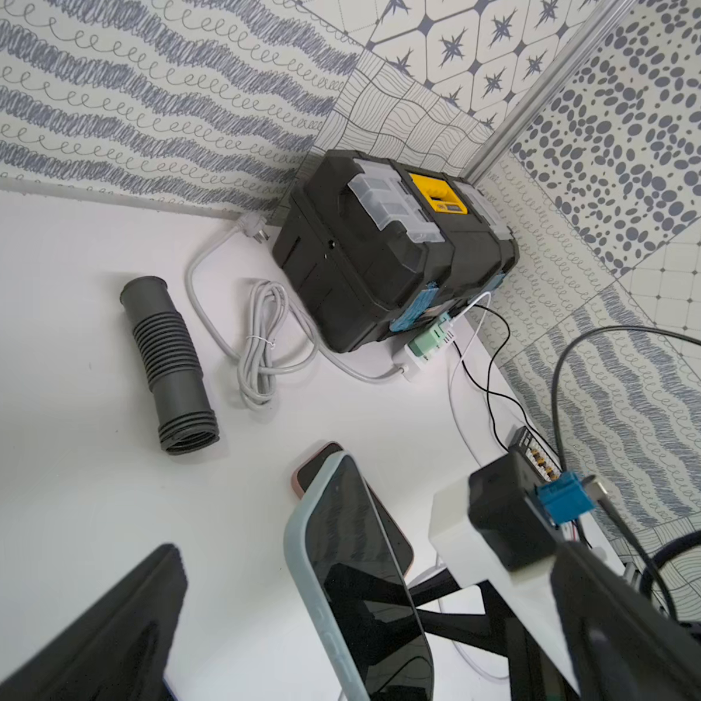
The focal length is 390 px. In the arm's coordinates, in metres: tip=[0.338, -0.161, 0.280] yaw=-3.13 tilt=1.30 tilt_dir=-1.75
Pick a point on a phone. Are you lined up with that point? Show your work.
Phone: pixel (339, 556)
Going straight down, the gripper lands at: (138, 682)
Error right in the image ≈ 0.043 m
Error up in the image ≈ 0.033 m
Image right, in the arm's axes = (cos(yaw), sin(yaw)) = (cos(-3.13), sin(-3.13)) = (-1.000, -0.012)
Image up, in the arm's axes = (-sin(yaw), cos(yaw)) = (0.012, -1.000)
Move = error right × image right + error up × image up = 0.043 × (-1.000, -0.012) + 0.033 × (0.012, -1.000) = (-0.043, -0.034) m
New position = tip + move = (0.338, -0.161) + (-0.043, -0.034) = (0.295, -0.195) m
Length of the move = √((-0.043)² + (-0.034)²) = 0.055 m
Lined up (within 0.02 m)? 0.055 ≥ 0.02, so no
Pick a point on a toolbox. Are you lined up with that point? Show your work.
Toolbox: pixel (394, 244)
Going straight down, the gripper lands at: (138, 682)
Error right in the image ≈ 0.103 m
Error up in the image ≈ 0.356 m
Image right, in the arm's axes = (cos(yaw), sin(yaw)) = (cos(-3.13), sin(-3.13)) = (-1.000, -0.012)
Image up, in the arm's axes = (-sin(yaw), cos(yaw)) = (0.012, -1.000)
Move = error right × image right + error up × image up = 0.103 × (-1.000, -0.012) + 0.356 × (0.012, -1.000) = (-0.099, -0.357) m
New position = tip + move = (0.338, -0.161) + (-0.099, -0.357) = (0.239, -0.518) m
Length of the move = √((-0.099)² + (-0.357)²) = 0.370 m
Lined up (within 0.02 m)? 0.370 ≥ 0.02, so no
